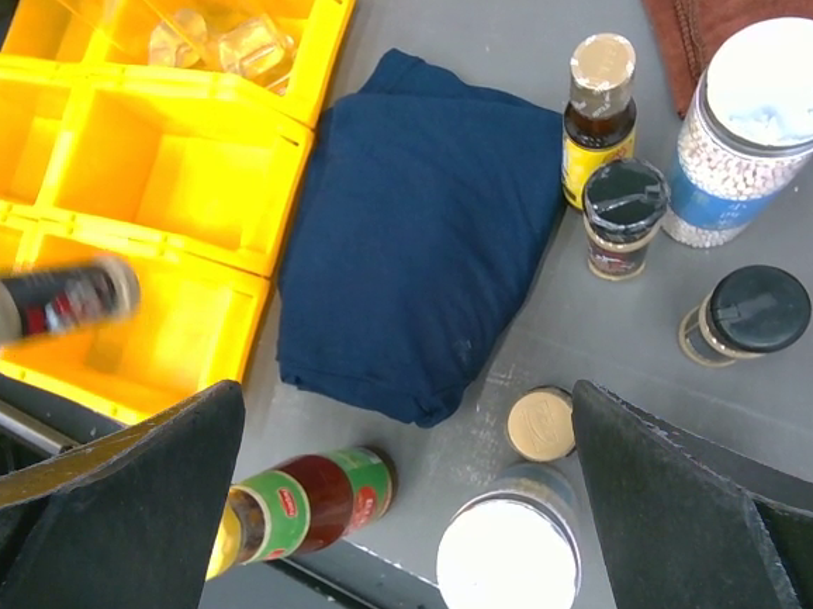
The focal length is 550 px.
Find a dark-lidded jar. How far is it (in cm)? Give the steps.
Pixel: (756, 312)
Endpoints: (729, 275), (757, 358)
Size in pixels = √((757 - 729)² + (358 - 275)²) = 88 px
True size ≈ 4.0 cm
Depth = focal length × true size / size in pixels = 550 × 4.0 / 88 = 25.0 cm
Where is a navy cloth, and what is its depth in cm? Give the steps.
Pixel: (431, 203)
Endpoints: (354, 404), (469, 86)
Size in pixels = √((469 - 354)² + (404 - 86)²) = 338 px
True size ≈ 24.5 cm
Depth = focal length × true size / size in pixels = 550 × 24.5 / 338 = 39.9 cm
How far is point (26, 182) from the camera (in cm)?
53.5
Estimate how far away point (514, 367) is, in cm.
38.1
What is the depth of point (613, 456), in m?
0.118
